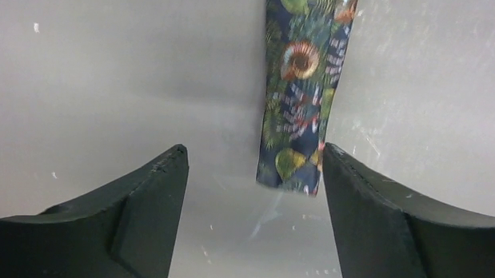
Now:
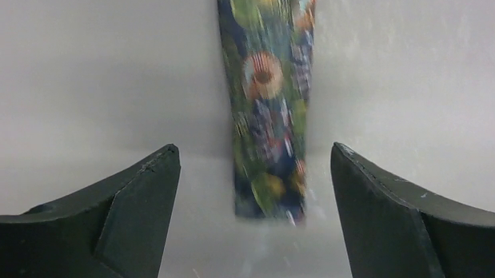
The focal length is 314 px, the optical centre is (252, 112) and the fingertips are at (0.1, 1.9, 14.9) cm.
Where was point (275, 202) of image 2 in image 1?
[295, 176]
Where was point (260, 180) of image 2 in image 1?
[284, 154]
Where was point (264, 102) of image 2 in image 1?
[298, 85]
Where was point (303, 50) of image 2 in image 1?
[340, 43]
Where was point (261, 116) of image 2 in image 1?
[293, 96]
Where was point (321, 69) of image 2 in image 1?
[352, 60]
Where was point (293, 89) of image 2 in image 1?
[326, 76]
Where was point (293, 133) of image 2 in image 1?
[319, 115]
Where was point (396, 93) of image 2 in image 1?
[418, 91]
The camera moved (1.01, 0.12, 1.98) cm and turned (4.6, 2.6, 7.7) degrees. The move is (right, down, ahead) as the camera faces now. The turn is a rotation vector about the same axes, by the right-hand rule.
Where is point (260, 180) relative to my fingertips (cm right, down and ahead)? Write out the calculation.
Match in image 1: (284, 154)
Lens distortion: small
Corrected for the turn = (284, 154) rotated by (-4.6, -2.6, -7.7) degrees = (277, 176)
Disparity in x = 277 − 260 = 17 px
Pixels from centre = 277 − 252 = 25 px
Depth = (focal length × move right − pixels from centre × move ahead) ÷ disparity = (314 × 1.01 − 25 × 1.98) ÷ 17 = (317.14 − 49.5) ÷ 17 = 267.64 ÷ 17 = 15.7 cm
Right of the camera = (x − centre x) × depth ÷ focal length = (260 − 252) × 15.7 ÷ 314 = 0.4 cm
Down from the camera = (y − centre y) × depth ÷ focal length = (180 − 112) × 15.7 ÷ 314 = 3.4 cm
From the fingertips = (right, down, depth) − fingertips = (0.4, 3.4, 15.7) − (0.1, 1.9, 14.9) = (0.3, 1.5, 0.8) cm
Would closing now pinch that exact spot? maybe
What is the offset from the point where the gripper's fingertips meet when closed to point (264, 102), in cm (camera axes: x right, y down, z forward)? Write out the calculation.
Match in image 1: (298, 85)
Lens distortion: small
Corrected for the turn = (298, 85) rotated by (-4.6, -2.6, -7.7) degrees = (281, 105)
Disparity in x = 281 − 264 = 17 px
Pixels from centre = 281 − 252 = 29 px
Depth = (focal length × move right − pixels from centre × move ahead) ÷ disparity = (314 × 1.01 − 29 × 1.98) ÷ 17 = (317.14 − 57.42) ÷ 17 = 259.72 ÷ 17 = 15.3 cm
Right of the camera = (x − centre x) × depth ÷ focal length = (264 − 252) × 15.3 ÷ 314 = 0.6 cm
Down from the camera = (y − centre y) × depth ÷ focal length = (102 − 112) × 15.3 ÷ 314 = -0.5 cm
From the fingertips = (right, down, depth) − fingertips = (0.6, -0.5, 15.3) − (0.1, 1.9, 14.9) = (0.5, -2.4, 0.4) cm
Would closing now pinch that exact spot? no
